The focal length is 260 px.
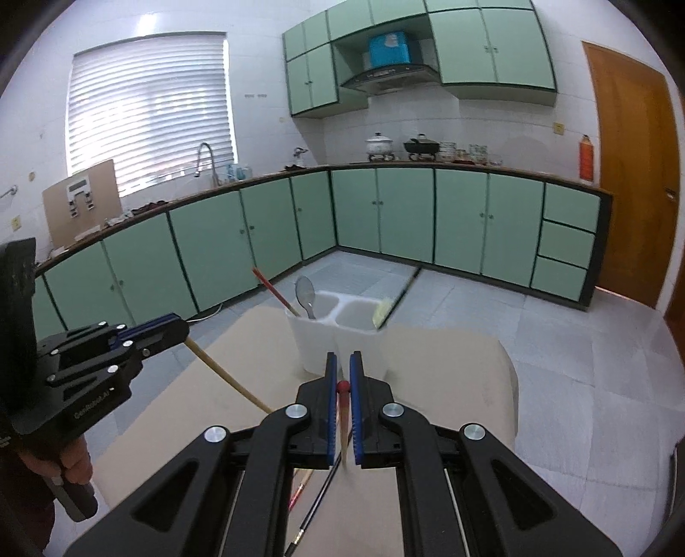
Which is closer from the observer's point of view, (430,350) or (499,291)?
(430,350)

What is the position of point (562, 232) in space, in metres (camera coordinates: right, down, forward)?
(1.284, -0.345, 1.109)

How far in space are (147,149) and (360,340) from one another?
2.08 m

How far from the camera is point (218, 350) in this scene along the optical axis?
1.629 feet

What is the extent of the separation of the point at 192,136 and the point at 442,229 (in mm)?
2046

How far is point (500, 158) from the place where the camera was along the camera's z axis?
150.3 cm

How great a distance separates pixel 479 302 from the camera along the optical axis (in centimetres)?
143.6

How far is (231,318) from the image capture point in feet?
5.05

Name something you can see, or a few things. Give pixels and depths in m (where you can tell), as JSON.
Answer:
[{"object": "red-tipped chopstick", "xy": [343, 411]}, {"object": "spoon", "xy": [306, 296], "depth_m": 0.408}]

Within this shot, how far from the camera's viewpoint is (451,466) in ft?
0.21

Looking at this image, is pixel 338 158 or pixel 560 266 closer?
pixel 560 266

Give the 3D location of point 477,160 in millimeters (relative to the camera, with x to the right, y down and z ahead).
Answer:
(860, -844, 1371)

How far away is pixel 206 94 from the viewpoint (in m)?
1.49

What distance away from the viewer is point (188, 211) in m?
1.29

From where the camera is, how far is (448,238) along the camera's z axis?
167.3 centimetres

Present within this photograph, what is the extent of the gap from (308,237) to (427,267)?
96.6 cm

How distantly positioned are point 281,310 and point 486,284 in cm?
151.1

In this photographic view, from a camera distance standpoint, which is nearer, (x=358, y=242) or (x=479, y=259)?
(x=479, y=259)
